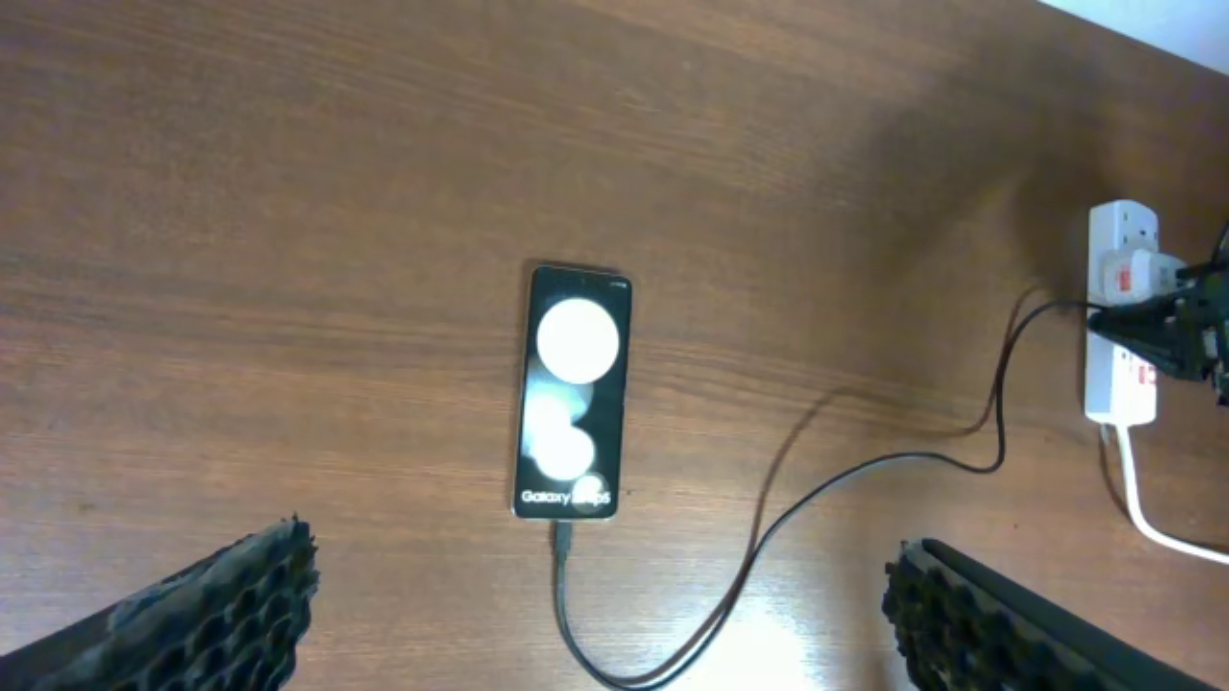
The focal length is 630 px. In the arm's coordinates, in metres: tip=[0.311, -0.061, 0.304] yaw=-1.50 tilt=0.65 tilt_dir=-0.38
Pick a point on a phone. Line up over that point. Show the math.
Phone: pixel (578, 329)
Going straight down, the gripper lands at: (457, 454)
Error right in the image ≈ 0.076 m
Error up in the image ≈ 0.084 m
Image right, in the arm's axes = (cos(yaw), sin(yaw)) = (cos(-1.50), sin(-1.50)) = (0.071, -0.997)
Image up, in the arm's axes = (-sin(yaw), cos(yaw)) = (0.997, 0.071)
Move = error right · image right + error up · image up = 0.076 · (0.071, -0.997) + 0.084 · (0.997, 0.071) = (0.089, -0.070) m
New position = tip + move = (0.311, -0.061) + (0.089, -0.070) = (0.400, -0.131) m
Distance to move = √(0.089² + (-0.070)²) = 0.113 m
Lined up to begin with (within 0.02 m)? 0.113 ≥ 0.02, so no
